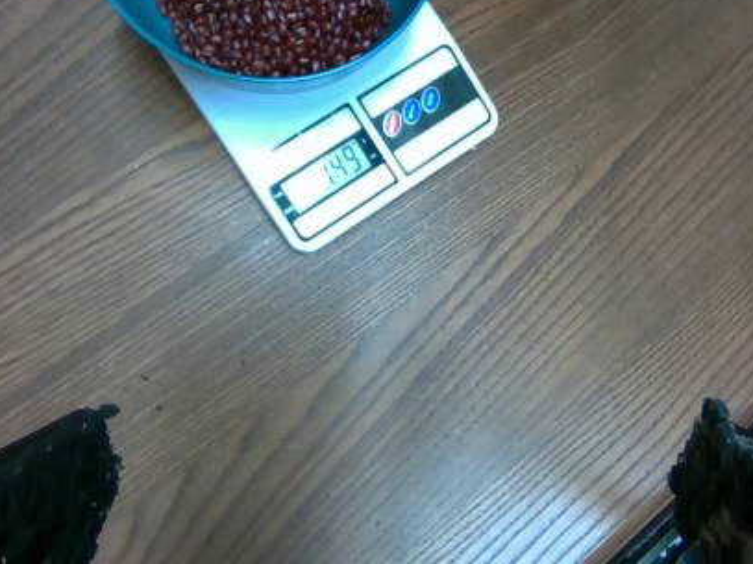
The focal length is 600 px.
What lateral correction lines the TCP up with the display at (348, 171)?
1.4 in left.

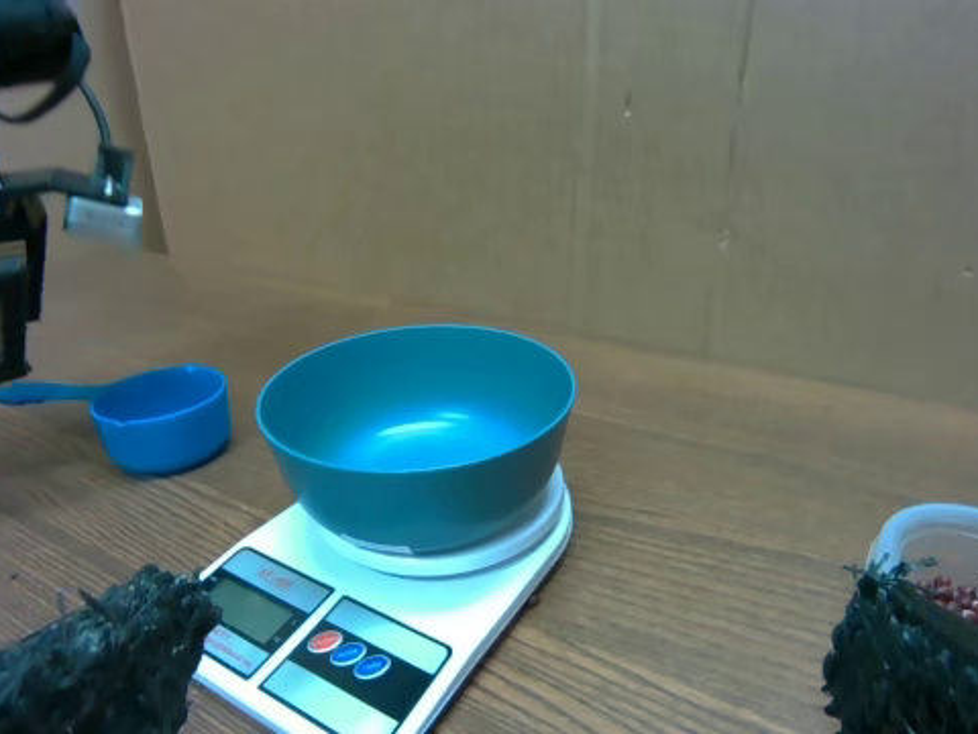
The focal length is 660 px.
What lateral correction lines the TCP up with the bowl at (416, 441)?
2.8 in left.

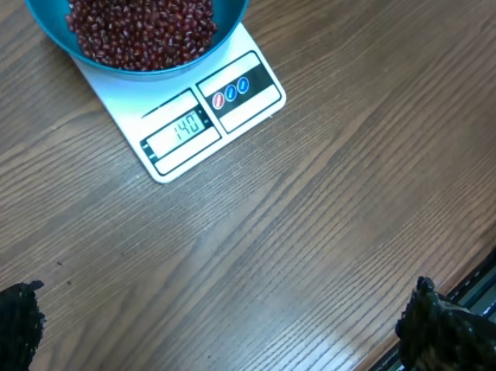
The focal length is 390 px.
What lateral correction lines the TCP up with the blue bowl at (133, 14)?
3.2 in left.

